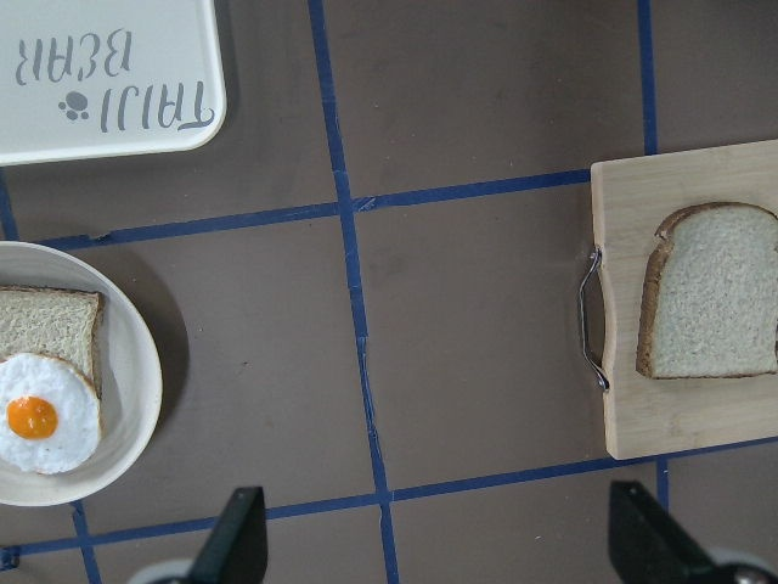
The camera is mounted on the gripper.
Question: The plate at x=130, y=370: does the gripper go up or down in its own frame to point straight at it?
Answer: down

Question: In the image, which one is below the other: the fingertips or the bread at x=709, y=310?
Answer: the fingertips

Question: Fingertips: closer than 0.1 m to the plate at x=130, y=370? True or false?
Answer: false

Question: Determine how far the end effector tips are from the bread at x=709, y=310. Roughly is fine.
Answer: 36 cm

